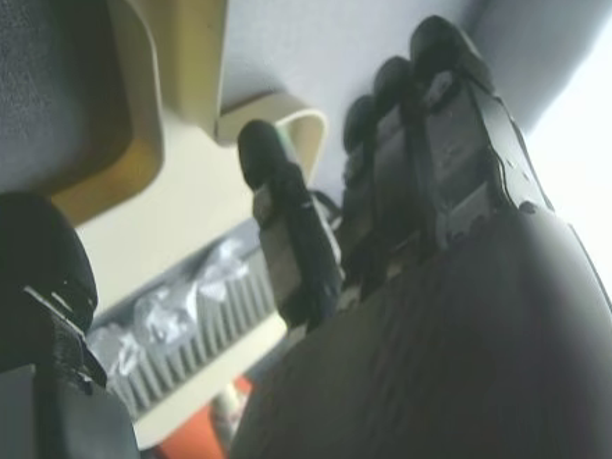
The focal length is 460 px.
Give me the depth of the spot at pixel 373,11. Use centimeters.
24.1 centimeters.
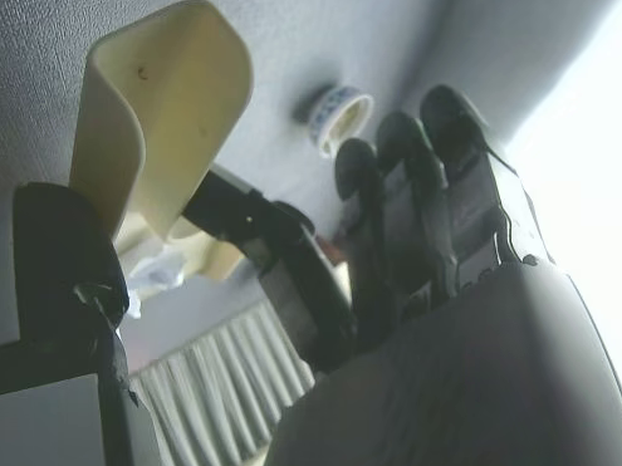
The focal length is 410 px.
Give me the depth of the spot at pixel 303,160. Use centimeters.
28.7 centimeters.
